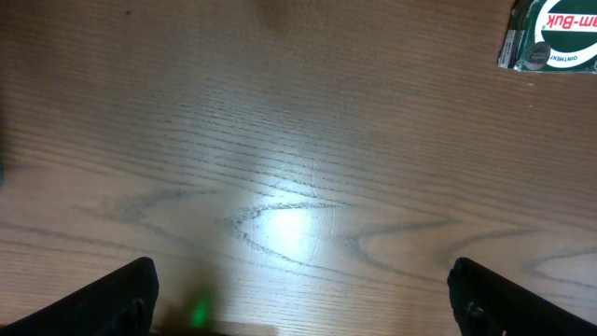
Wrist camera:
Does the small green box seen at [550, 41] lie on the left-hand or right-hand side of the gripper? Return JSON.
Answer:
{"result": "right"}
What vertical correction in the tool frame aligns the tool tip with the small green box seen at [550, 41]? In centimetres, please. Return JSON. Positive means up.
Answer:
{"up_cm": 6.0}
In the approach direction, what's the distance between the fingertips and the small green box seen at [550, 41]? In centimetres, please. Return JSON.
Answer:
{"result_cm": 15.5}
